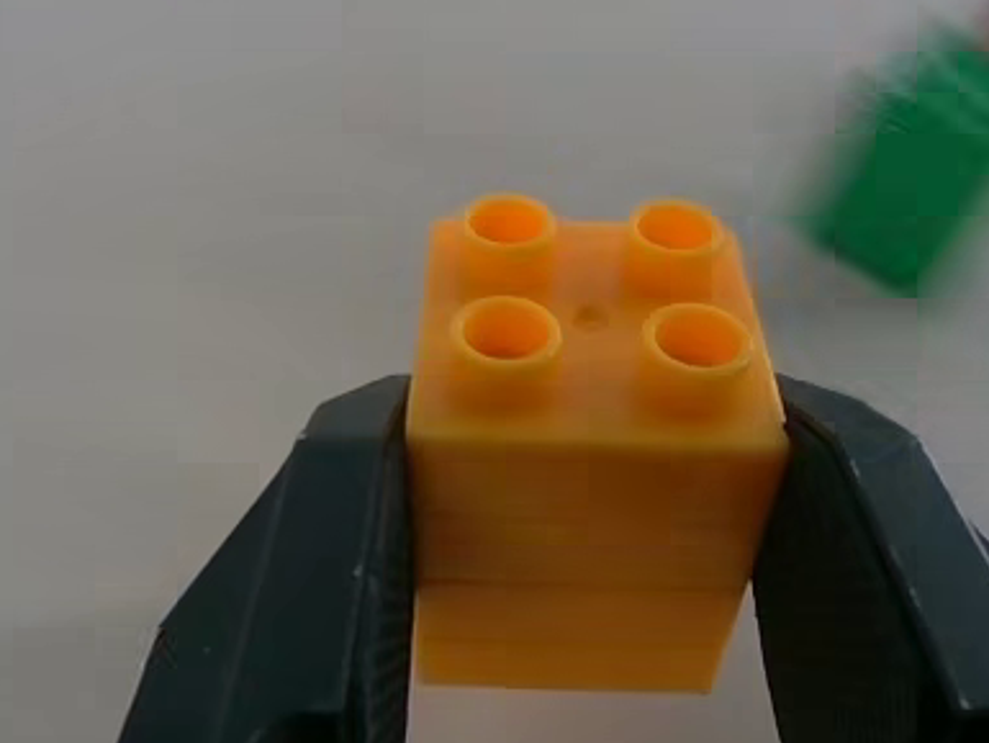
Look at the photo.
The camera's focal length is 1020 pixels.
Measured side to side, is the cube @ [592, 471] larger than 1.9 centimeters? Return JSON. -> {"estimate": true}
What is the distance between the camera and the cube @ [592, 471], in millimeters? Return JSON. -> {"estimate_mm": 84}
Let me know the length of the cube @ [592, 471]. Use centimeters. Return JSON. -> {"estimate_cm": 4.6}
